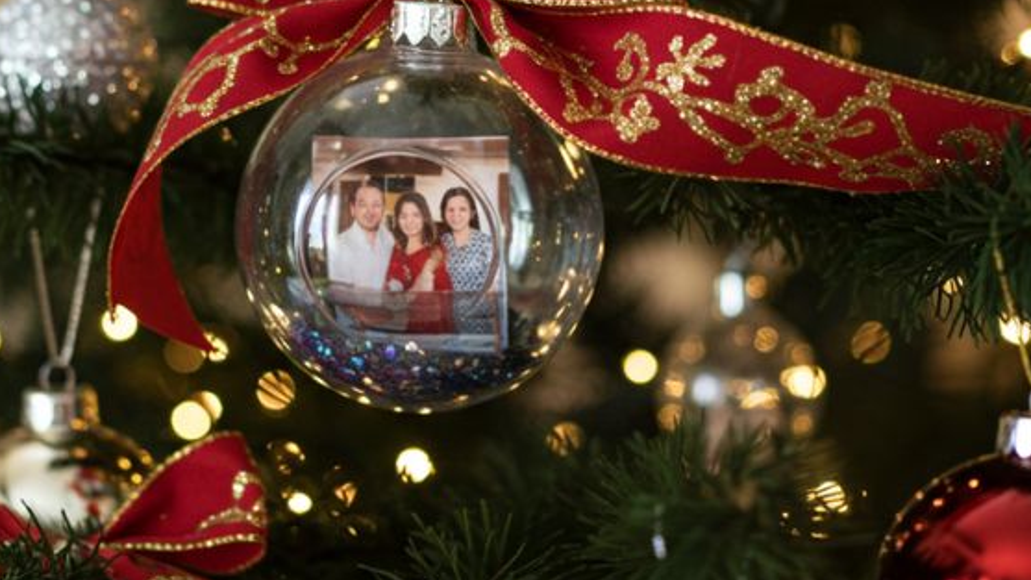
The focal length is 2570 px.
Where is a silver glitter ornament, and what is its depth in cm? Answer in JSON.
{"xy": [69, 43], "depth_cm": 68.0}
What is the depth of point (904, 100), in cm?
57.0
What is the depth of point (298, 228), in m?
0.565
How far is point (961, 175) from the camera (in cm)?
56.8
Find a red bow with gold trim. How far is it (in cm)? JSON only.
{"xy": [554, 50], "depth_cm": 59.2}
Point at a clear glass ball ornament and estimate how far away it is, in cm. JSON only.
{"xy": [419, 225], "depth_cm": 55.7}
